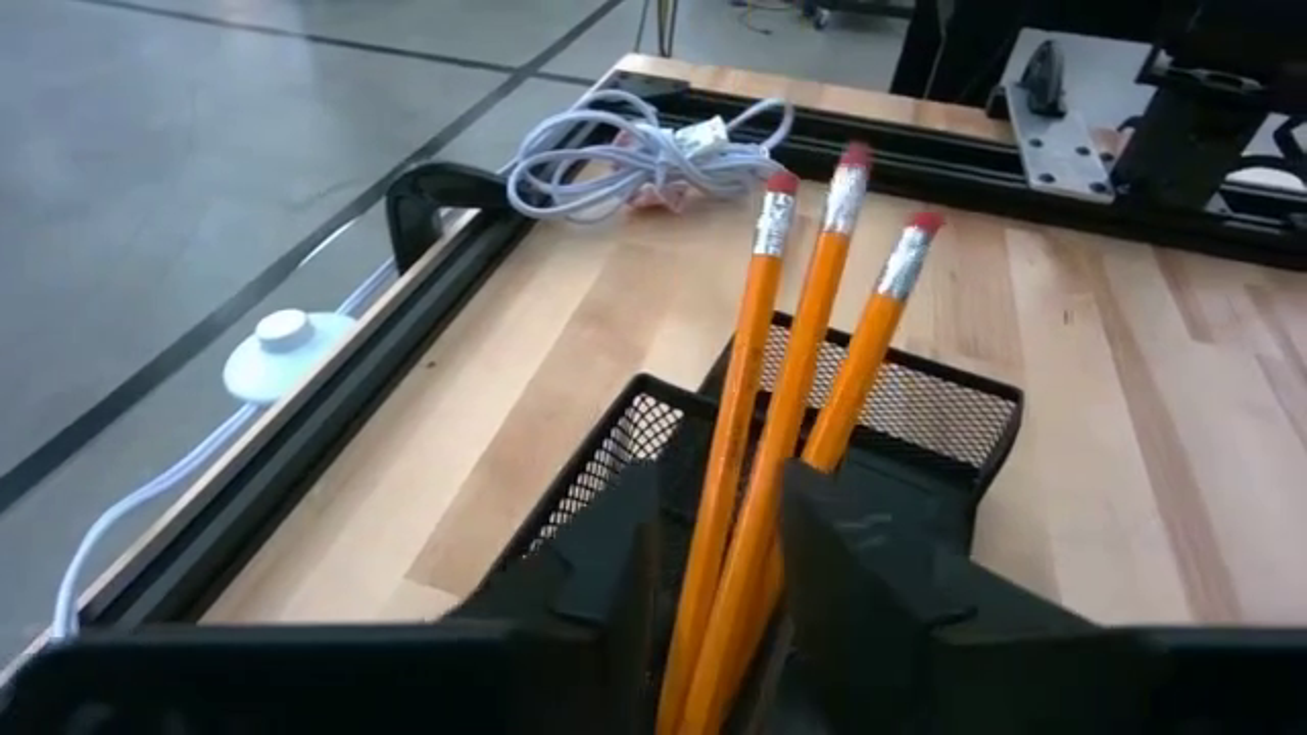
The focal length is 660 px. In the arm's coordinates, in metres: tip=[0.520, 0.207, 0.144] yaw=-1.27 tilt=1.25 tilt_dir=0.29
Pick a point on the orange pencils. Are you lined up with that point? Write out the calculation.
Orange pencils: pixel (787, 388)
Going straight down, the gripper lands at: (701, 630)
Error right in the image ≈ 0.016 m
Error up in the image ≈ 0.033 m
Image right, in the arm's axes = (cos(yaw), sin(yaw)) = (cos(-1.27), sin(-1.27)) = (0.296, -0.955)
Image up, in the arm's axes = (-sin(yaw), cos(yaw)) = (0.955, 0.296)
Move = error right × image right + error up × image up = 0.016 × (0.296, -0.955) + 0.033 × (0.955, 0.296) = (0.036, -0.006) m
Target = tip + move = (0.520, 0.207) + (0.036, -0.006) = (0.556, 0.201) m
Length of the move = √(0.036² + (-0.006)²) = 0.036 m
Lined up (within 0.02 m)? 0.036 ≥ 0.02, so no
